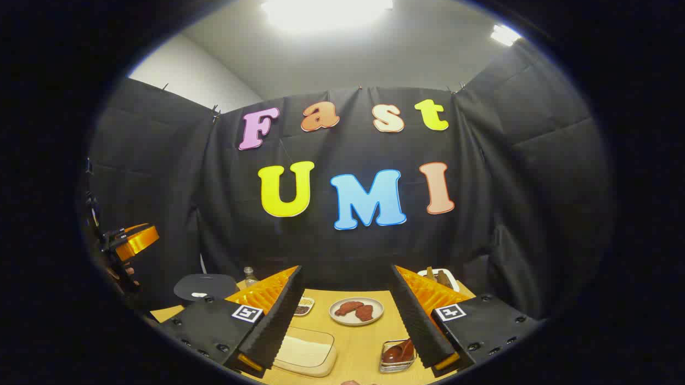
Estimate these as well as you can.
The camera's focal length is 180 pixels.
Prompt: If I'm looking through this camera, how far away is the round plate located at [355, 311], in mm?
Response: 517 mm

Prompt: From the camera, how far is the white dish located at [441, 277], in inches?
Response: 17.2 in

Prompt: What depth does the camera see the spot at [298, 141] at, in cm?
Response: 91.9 cm

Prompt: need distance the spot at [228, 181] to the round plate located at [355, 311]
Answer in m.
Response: 1.014 m

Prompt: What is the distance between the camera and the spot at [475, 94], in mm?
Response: 711 mm

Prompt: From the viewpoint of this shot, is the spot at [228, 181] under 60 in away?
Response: yes

